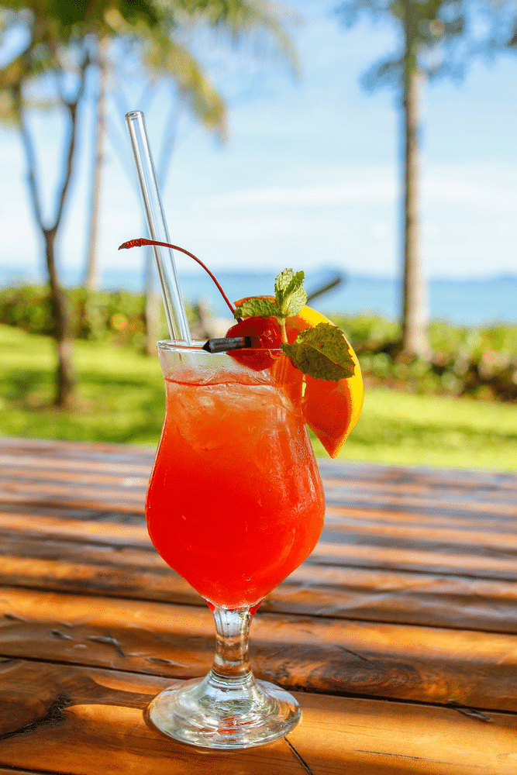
1. For the clear glass straw at (158,229) and the glass foot at (225,712), whose distance to the camera is larger?
the clear glass straw
2. Roughly how long would you say the glass foot at (225,712) is?
6.5 cm
3. Measure longest side of the hurricane cocktail glass at (232,525).
17.5 cm
